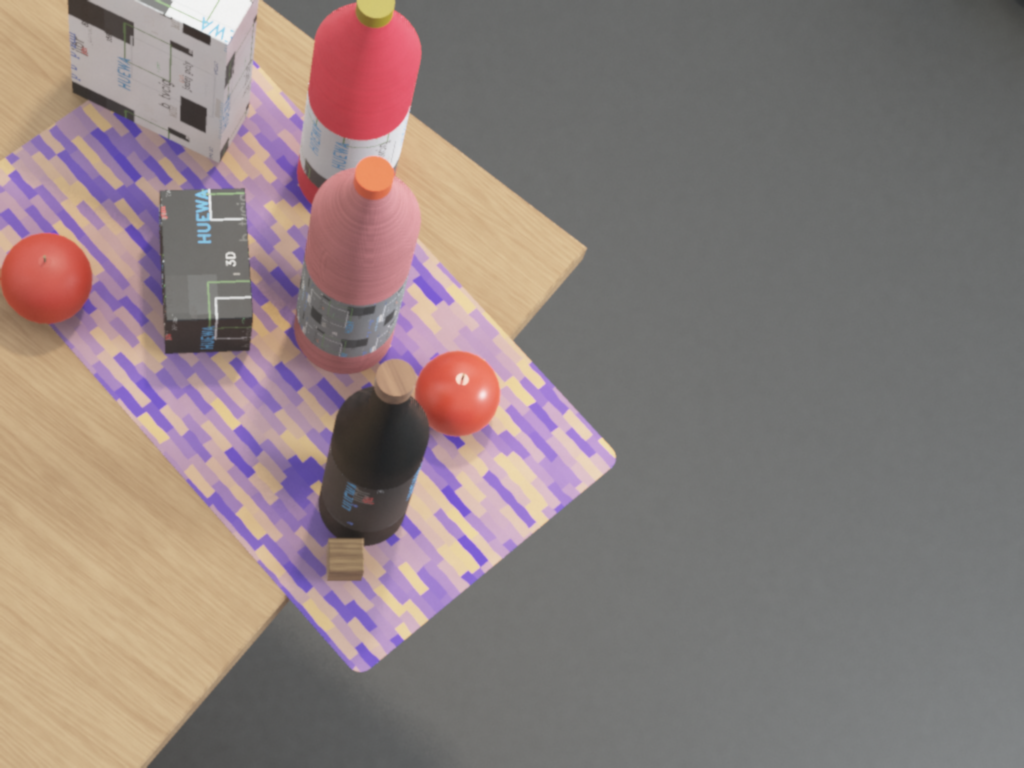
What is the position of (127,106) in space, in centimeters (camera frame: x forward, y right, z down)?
(219.9, -34.3, -24.8)

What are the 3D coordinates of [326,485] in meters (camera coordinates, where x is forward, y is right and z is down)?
(2.041, -0.154, 0.084)

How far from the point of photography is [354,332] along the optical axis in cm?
207.4

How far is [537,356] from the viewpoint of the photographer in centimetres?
310.6

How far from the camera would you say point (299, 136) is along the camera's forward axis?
7.350 feet

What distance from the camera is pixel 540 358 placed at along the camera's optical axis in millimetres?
3105

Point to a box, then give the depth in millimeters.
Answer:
(205, 270), 2098 millimeters

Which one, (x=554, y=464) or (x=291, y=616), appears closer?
(x=554, y=464)

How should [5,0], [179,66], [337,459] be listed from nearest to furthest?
[337,459] < [179,66] < [5,0]

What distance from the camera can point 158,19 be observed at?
6.662 feet

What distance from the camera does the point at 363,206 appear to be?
1910mm

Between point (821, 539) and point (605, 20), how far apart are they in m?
0.76

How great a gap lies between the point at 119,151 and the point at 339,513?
0.41 meters

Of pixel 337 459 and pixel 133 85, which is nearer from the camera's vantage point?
pixel 337 459

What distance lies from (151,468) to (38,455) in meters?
0.10

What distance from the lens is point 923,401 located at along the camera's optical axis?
3158 mm

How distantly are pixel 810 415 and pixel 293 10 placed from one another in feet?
2.82

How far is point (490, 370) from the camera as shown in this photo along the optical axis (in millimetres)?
2122
